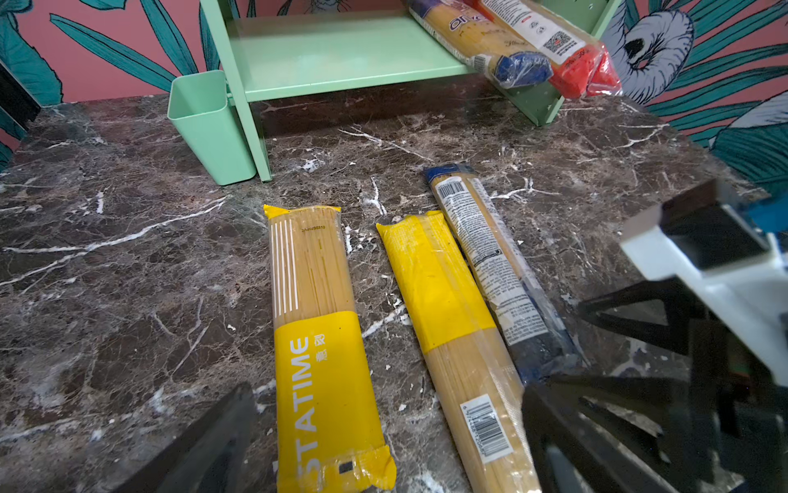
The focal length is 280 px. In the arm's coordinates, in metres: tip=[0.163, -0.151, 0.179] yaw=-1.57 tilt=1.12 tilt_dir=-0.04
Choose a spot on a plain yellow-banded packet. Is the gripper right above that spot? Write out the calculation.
Plain yellow-banded packet: pixel (335, 454)
Where the gripper would land: (366, 435)
Offset right in the image ≈ -0.023 m
Offset up in the image ≈ -0.011 m
Image right, in the arm's axes = (cos(yaw), sin(yaw)) = (cos(-1.57), sin(-1.57)) = (0.001, -1.000)
Image up, in the arm's axes = (-sin(yaw), cos(yaw)) = (1.000, 0.001)
Move = offset right * image right + offset up * image up = -0.023 * (0.001, -1.000) + (-0.011) * (1.000, 0.001) = (-0.011, 0.023) m
Goal = tip + move = (0.163, -0.151) + (-0.011, 0.023) = (0.152, -0.128) m
Length of the move = sqrt((-0.011)^2 + 0.023^2) = 0.025 m
Lined up (within 0.02 m)? 0.025 >= 0.02, so no
